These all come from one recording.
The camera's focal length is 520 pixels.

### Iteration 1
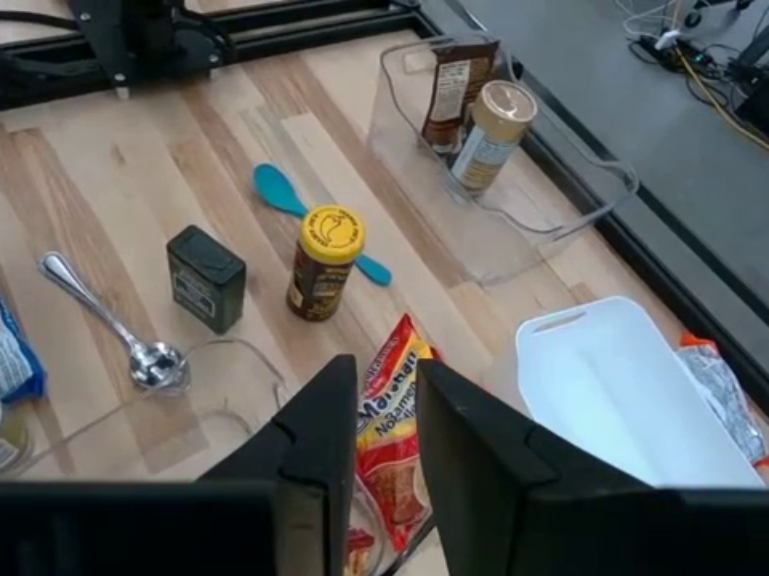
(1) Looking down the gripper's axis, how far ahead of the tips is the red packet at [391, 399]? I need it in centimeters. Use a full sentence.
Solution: The approach-axis offset between the TCP and the red packet at [391, 399] is 23 centimetres.

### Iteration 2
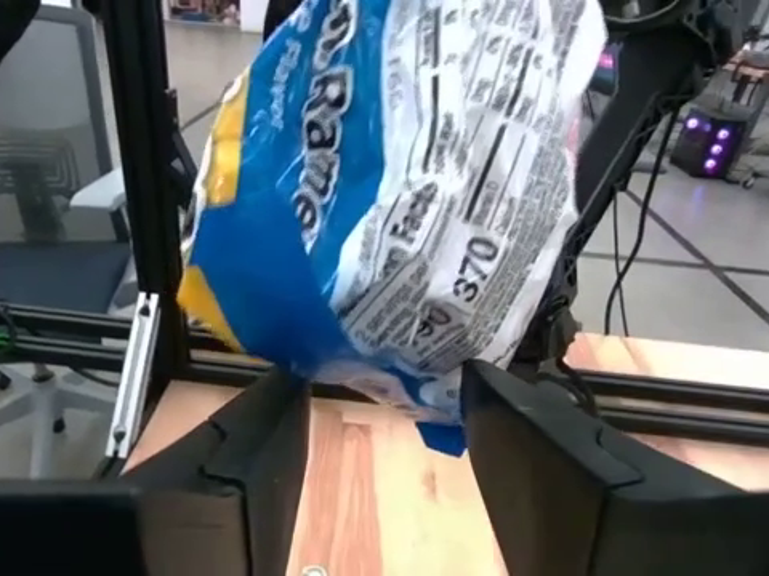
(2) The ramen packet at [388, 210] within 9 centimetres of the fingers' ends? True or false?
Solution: true

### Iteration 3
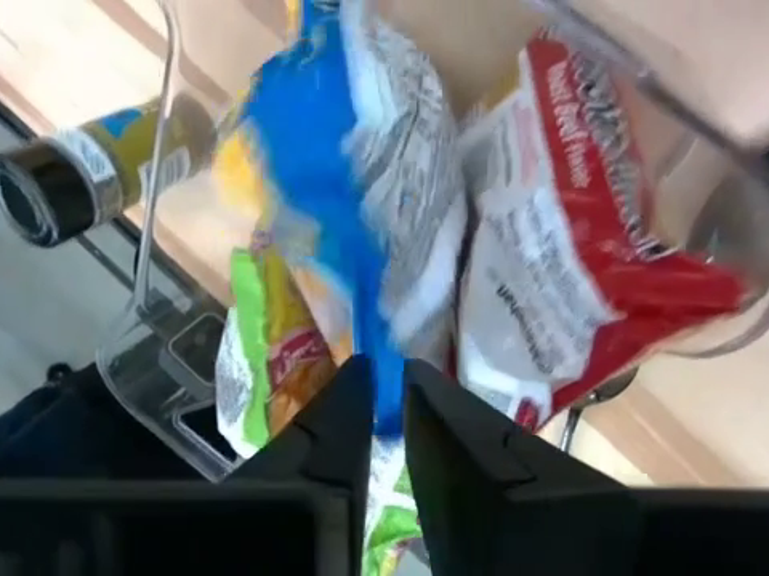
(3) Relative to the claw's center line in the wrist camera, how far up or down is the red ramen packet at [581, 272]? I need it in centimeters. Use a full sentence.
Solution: In the end effector frame, the vertical misalignment between the approach axis and the red ramen packet at [581, 272] is 2 centimetres up.
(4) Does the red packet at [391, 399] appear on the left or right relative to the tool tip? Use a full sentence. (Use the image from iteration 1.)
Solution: The lateral correction needed for the red packet at [391, 399] is to the right.
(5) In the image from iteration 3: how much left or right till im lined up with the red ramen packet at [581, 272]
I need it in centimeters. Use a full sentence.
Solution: In the left-right direction, the red ramen packet at [581, 272] is displaced from the claw by 4 centimetres right.
